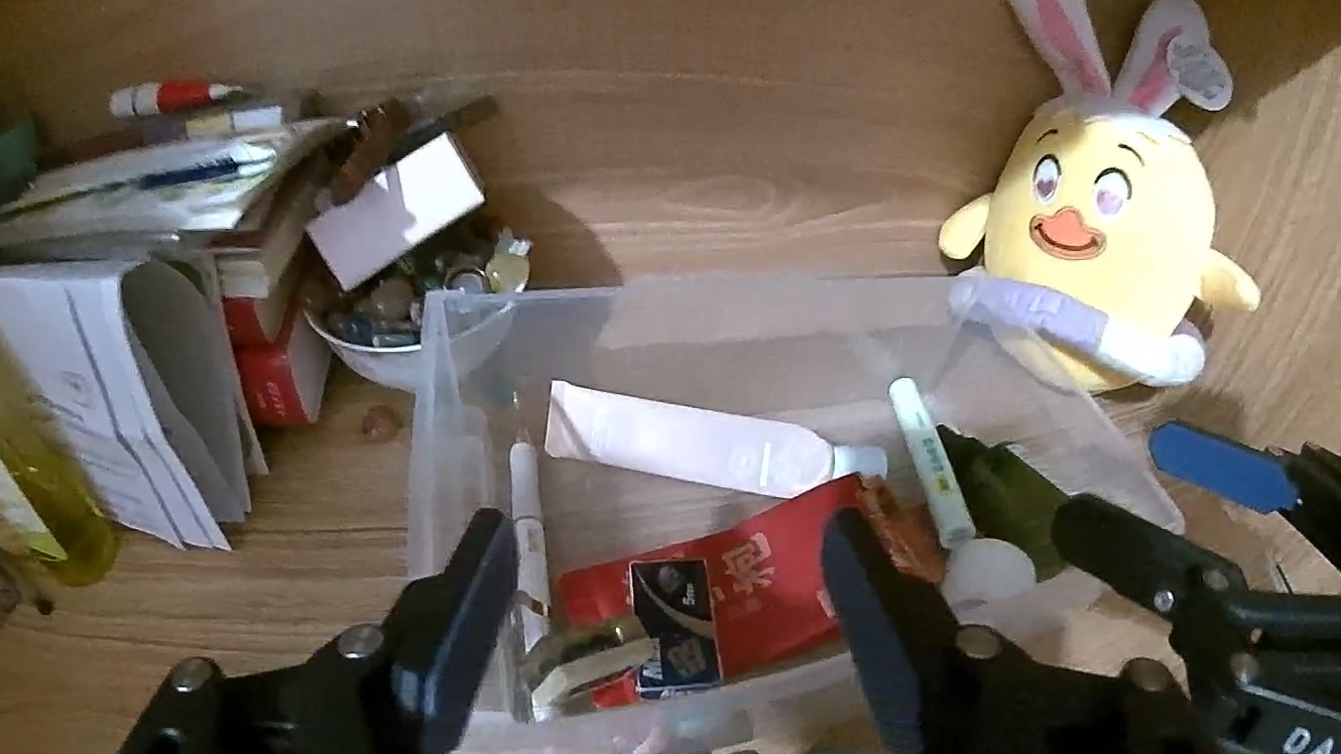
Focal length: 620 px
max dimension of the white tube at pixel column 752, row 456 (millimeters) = 127
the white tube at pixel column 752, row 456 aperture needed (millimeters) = 30
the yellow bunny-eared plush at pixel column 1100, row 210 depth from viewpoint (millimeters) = 267
